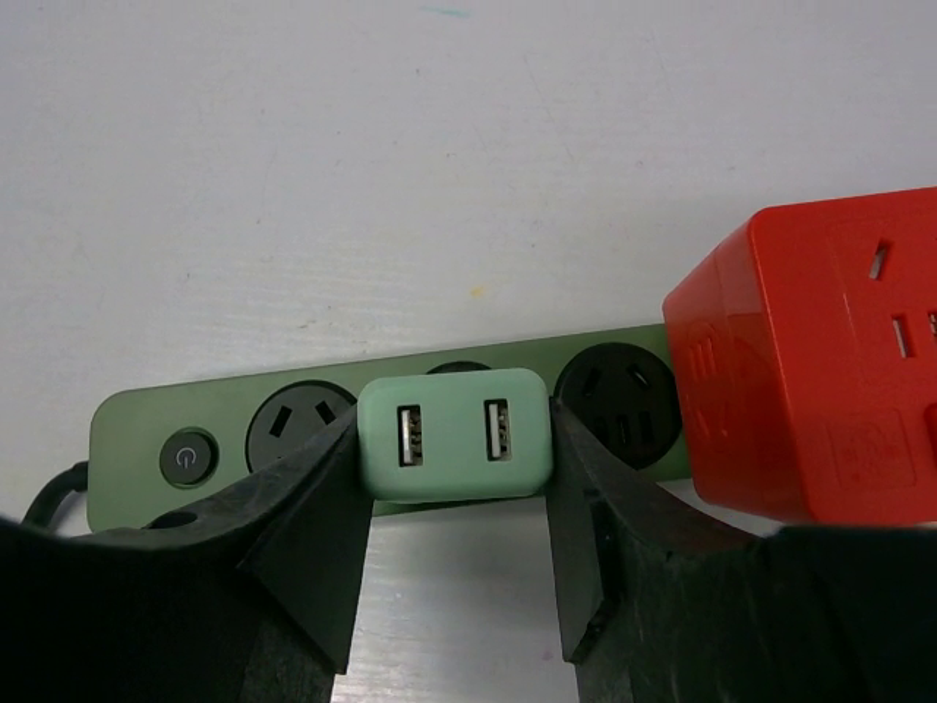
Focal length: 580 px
For the red adapter to reach the green power strip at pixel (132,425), which depth direction relative to the camera is needed: farther or closer?
A. farther B. closer
A
Should the plug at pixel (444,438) go down or up in the frame in order to reach the red adapter?
A. up B. down
A
Compared with the green power strip, which side is the red adapter on in the image, left or right?
A. right B. left
A
Estimate the width of the plug: is it above 5.2 cm?
A. No B. Yes
A
